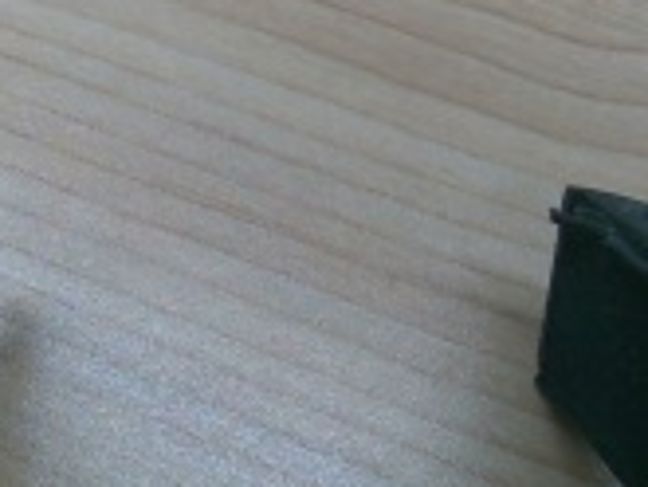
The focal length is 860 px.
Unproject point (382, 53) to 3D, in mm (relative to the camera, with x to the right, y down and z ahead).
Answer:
(8, -29, 130)

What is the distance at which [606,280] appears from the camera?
0.085 meters

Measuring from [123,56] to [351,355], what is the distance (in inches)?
2.17

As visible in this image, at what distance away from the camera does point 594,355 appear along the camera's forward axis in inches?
3.45

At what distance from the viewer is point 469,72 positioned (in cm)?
13.0

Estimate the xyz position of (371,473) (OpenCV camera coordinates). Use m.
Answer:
(0.005, 0.027, 0.103)

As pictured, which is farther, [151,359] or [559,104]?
[559,104]

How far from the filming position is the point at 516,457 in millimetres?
107

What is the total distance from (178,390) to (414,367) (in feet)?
0.096

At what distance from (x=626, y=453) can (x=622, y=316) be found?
0.013 meters

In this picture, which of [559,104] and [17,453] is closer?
[17,453]

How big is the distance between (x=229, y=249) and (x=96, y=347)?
0.022 meters

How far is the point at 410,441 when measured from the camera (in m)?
0.106

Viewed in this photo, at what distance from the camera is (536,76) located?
0.131 m

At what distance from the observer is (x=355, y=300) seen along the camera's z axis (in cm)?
11.2

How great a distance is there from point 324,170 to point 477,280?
0.98 inches

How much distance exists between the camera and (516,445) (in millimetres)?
107

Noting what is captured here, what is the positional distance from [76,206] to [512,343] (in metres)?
0.059

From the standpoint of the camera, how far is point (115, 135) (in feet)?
0.387

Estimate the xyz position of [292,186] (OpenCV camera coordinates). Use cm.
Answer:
(-0.5, -0.8, 11.8)

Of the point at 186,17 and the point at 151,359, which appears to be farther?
the point at 186,17
